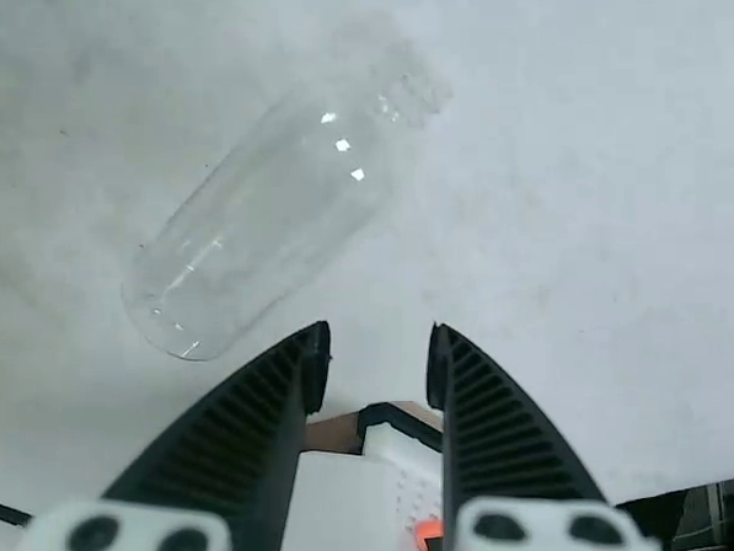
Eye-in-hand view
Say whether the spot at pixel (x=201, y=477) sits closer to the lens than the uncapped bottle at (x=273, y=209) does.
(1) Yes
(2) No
1
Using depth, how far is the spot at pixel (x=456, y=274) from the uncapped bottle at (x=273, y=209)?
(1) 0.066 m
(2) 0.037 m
1
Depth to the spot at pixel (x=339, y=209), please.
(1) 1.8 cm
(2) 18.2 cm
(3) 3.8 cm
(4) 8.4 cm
2
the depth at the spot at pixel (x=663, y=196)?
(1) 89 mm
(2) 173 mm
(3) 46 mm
2
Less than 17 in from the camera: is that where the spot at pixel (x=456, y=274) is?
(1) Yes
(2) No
1
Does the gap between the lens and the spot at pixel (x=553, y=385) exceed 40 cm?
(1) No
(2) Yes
1
